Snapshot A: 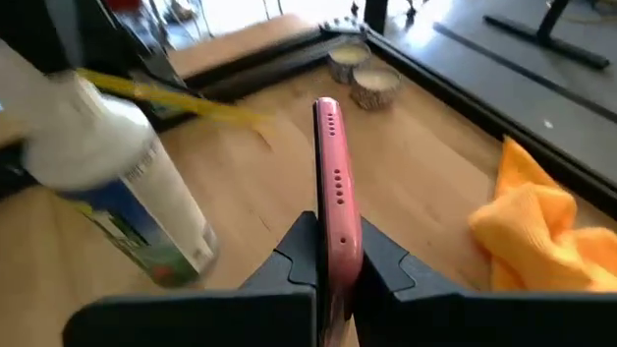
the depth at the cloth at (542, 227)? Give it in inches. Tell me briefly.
Maybe 8.7 in.

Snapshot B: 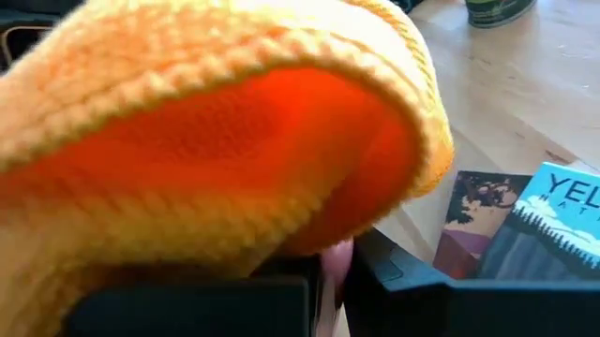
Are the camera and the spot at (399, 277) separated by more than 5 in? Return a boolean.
false

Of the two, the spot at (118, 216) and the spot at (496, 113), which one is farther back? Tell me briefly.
Probably the spot at (496, 113).

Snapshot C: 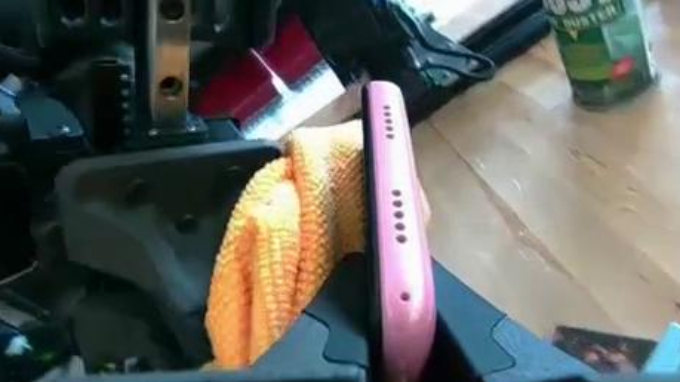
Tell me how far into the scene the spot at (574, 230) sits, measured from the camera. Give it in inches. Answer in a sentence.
It's about 13.3 in away.

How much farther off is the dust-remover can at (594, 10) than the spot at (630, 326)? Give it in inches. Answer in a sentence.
The dust-remover can at (594, 10) is 2.8 in farther back.

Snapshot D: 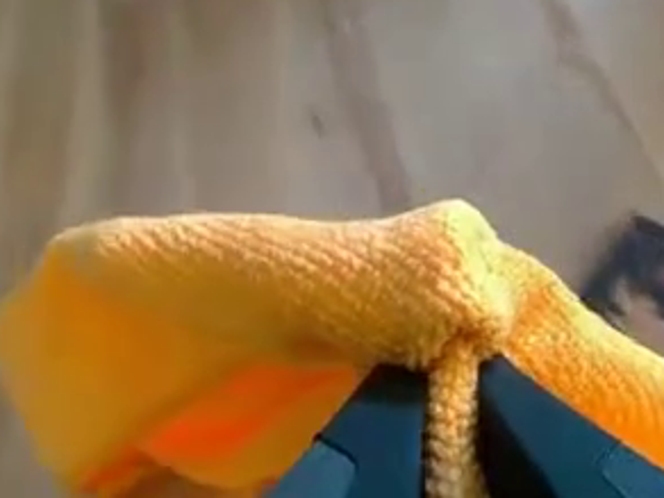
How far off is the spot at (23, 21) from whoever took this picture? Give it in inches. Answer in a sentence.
The depth is 15.4 in.

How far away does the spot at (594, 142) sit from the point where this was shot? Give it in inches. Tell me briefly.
10.5 in.

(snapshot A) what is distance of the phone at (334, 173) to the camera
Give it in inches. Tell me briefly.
Somewhere near 3.5 in.

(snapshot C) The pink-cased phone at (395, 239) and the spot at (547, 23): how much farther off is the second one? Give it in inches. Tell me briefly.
Around 17.1 in, I think.

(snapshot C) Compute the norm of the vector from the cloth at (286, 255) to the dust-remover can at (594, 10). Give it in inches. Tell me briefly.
About 13.7 in apart.

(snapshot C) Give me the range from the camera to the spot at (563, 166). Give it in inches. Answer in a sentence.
The depth is 15.1 in.

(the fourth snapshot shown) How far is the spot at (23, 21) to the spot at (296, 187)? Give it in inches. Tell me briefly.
About 7.9 in, straight-line.

